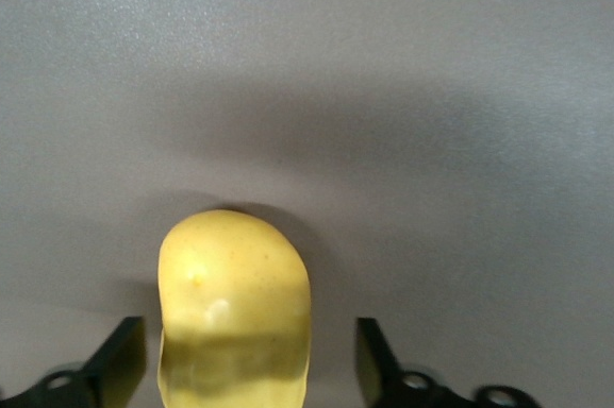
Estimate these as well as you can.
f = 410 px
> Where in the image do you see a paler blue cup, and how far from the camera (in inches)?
No paler blue cup visible.
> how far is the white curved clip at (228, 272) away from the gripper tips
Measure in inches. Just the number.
Not in frame.
